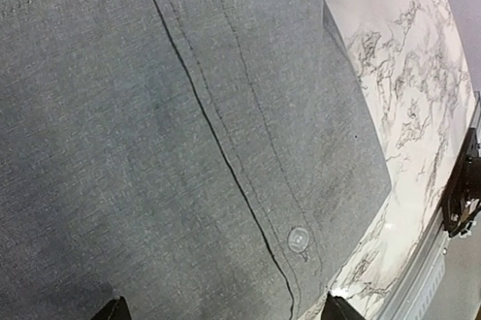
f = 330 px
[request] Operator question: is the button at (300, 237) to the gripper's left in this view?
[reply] Nope.
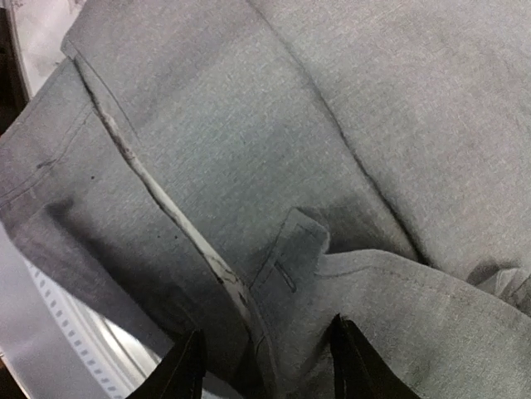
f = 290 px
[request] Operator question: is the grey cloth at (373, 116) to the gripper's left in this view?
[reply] Nope.
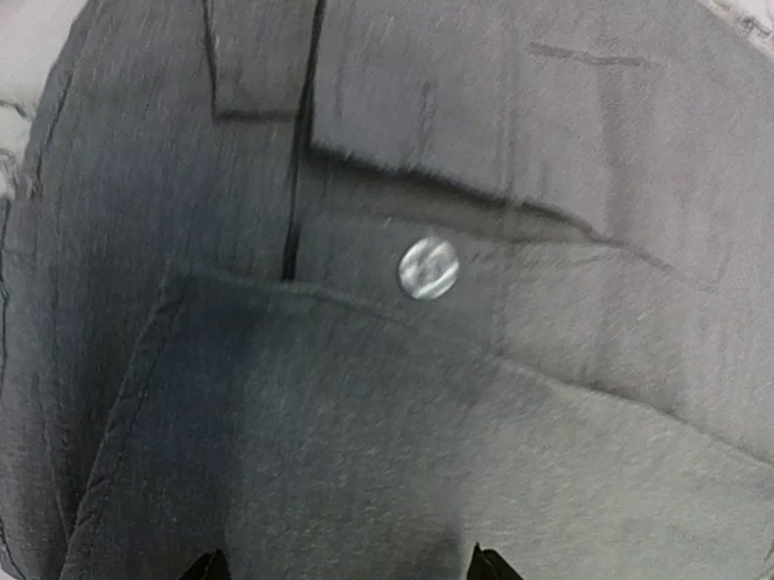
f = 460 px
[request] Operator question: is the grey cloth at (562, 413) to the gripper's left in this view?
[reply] Nope.
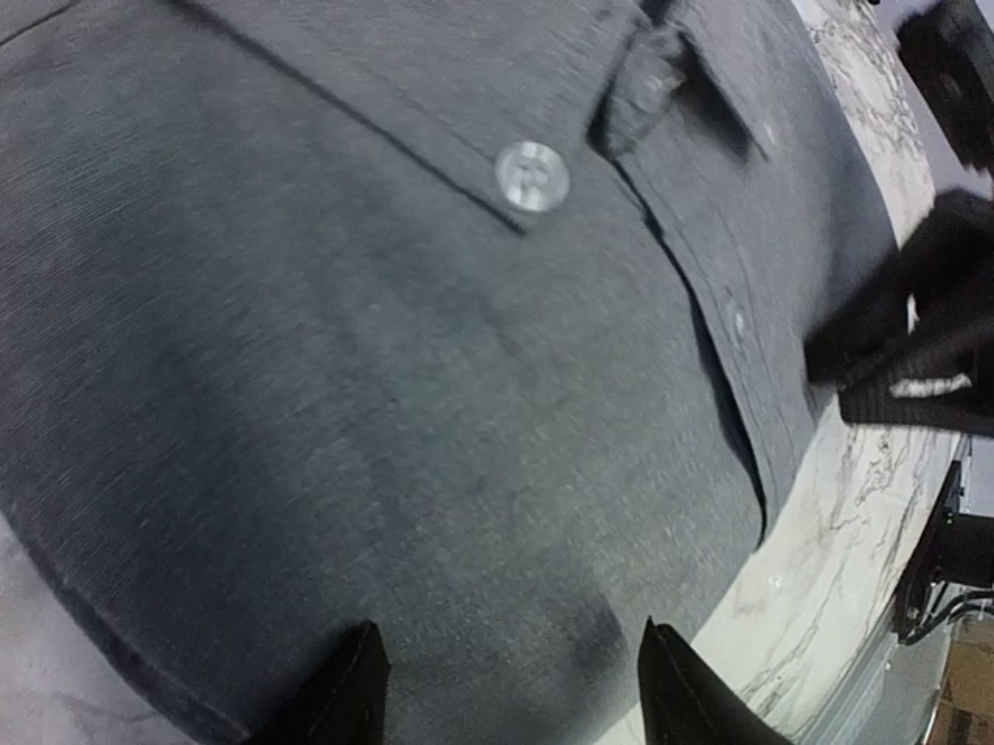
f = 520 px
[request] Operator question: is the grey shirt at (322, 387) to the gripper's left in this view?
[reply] Yep.
